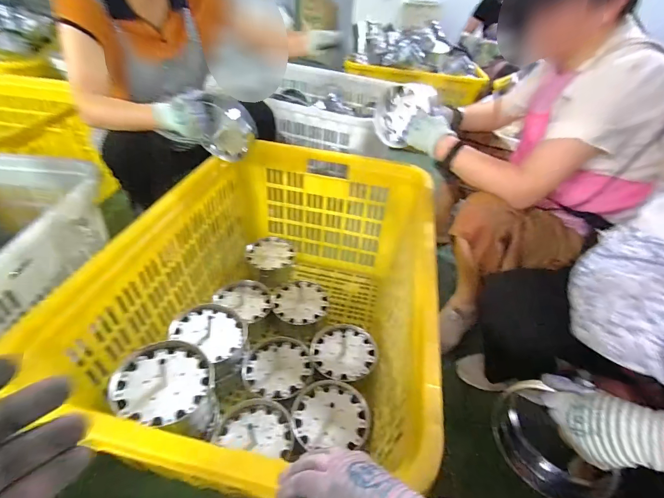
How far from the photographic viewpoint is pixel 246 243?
1.12 metres

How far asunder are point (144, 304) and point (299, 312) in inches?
15.23

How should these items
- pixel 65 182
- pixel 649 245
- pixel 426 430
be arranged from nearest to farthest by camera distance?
pixel 426 430 < pixel 649 245 < pixel 65 182

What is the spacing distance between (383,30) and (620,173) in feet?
5.83

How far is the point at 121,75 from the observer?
91.6 cm

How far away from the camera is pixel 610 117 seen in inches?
26.11

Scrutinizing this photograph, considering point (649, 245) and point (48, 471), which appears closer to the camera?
point (48, 471)

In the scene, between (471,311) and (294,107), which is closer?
(471,311)

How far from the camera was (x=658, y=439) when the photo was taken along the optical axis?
37.4cm

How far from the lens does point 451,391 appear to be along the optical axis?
3.038 feet

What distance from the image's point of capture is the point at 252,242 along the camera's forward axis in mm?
1140

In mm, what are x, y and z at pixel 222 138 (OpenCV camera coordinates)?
(-276, -277, 834)

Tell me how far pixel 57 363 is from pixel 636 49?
3.908 ft

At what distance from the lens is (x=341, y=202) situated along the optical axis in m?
1.05

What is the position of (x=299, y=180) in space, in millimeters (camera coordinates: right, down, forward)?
(-101, -214, 1033)

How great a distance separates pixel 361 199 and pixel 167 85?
2.225ft

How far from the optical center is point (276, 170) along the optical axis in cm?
103.3

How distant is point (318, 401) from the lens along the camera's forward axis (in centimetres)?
74.0

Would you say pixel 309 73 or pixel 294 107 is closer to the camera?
pixel 294 107

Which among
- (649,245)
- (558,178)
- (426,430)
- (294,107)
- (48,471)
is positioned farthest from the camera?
(294,107)

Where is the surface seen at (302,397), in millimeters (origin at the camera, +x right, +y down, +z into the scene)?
(-66, 331, 743)

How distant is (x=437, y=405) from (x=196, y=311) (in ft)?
1.97

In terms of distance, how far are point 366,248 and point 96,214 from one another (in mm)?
770
